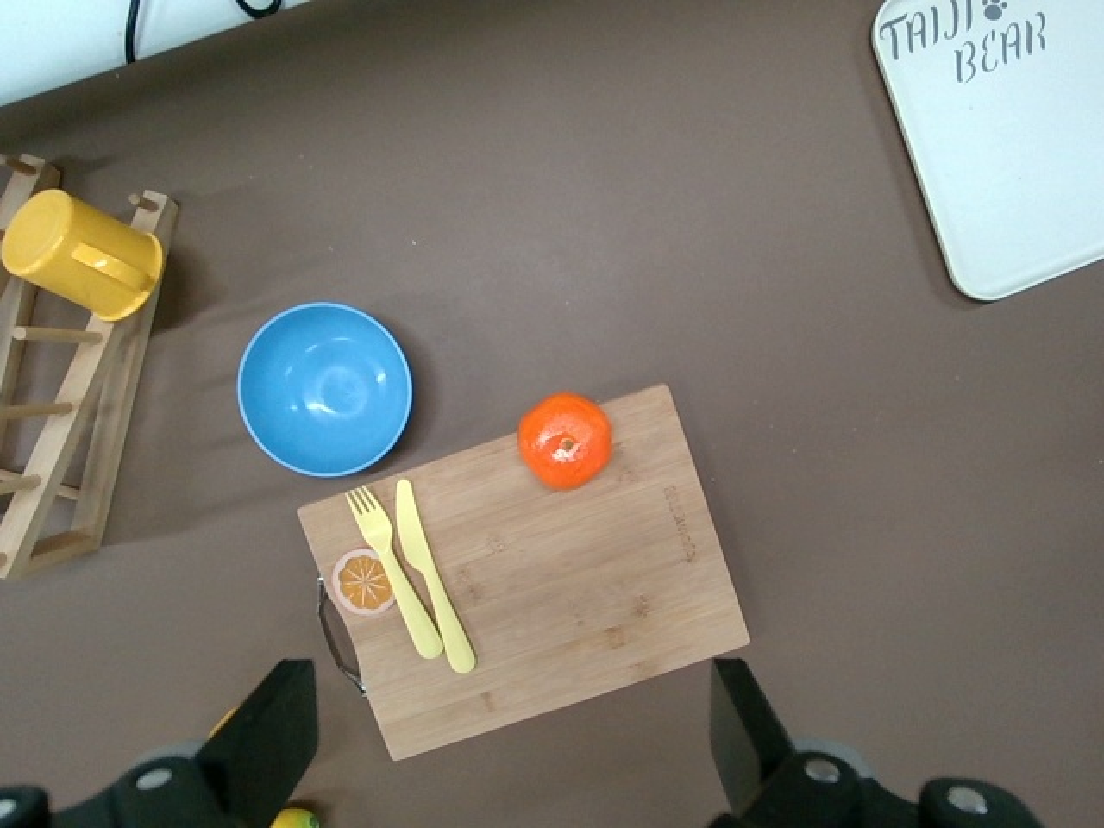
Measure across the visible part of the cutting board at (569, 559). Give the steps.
Real span ≈ 32.0 cm
Edges: (348, 632), (707, 514)
Apparent span = √((707 − 348)² + (632 − 514)²) = 378 px
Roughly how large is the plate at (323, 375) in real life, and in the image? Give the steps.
Real span ≈ 13.4 cm
Edges: (325, 302), (325, 475)
Apparent span = 475 − 302 = 173 px
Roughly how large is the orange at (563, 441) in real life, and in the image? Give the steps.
Real span ≈ 6.8 cm
Edges: (532, 468), (601, 411)
Apparent span = √((601 − 532)² + (468 − 411)²) = 89 px
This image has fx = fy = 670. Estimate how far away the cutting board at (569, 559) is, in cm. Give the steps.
Depth = focal length × real span / apparent span = 670 × 32.0 / 378 = 56.7 cm
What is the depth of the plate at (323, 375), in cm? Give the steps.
Depth = focal length × real span / apparent span = 670 × 13.4 / 173 = 51.9 cm
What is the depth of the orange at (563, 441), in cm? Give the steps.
Depth = focal length × real span / apparent span = 670 × 6.8 / 89 = 51.2 cm
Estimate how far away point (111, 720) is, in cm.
58.2
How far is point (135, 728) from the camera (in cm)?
58.3
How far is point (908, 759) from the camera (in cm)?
59.4
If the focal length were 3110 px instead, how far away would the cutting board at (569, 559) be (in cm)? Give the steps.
Depth = focal length × real span / apparent span = 3110 × 32.0 / 378 = 263.3 cm
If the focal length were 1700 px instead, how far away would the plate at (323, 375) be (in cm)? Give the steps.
Depth = focal length × real span / apparent span = 1700 × 13.4 / 173 = 131.7 cm
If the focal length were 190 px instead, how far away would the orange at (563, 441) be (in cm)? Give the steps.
Depth = focal length × real span / apparent span = 190 × 6.8 / 89 = 14.5 cm
